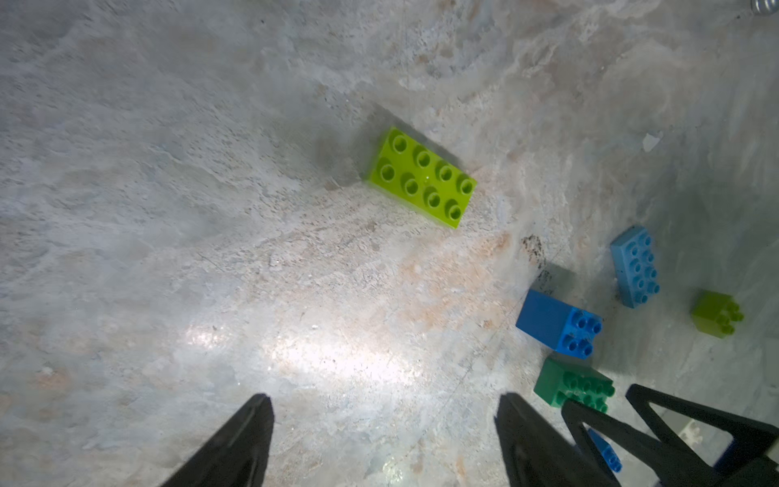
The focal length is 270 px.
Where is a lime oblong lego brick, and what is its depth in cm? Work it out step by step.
Location: (412, 173)
Edges: (379, 152), (468, 204)
Size in the image = √((468 - 379)² + (204 - 152)²) = 103 px
Real size ≈ 6.4 cm
Distance from the camera = focal length × real size / size in the image = 270 × 6.4 / 103 = 16.8 cm
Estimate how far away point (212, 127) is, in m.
0.146
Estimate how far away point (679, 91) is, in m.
0.234
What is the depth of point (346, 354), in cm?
19.0
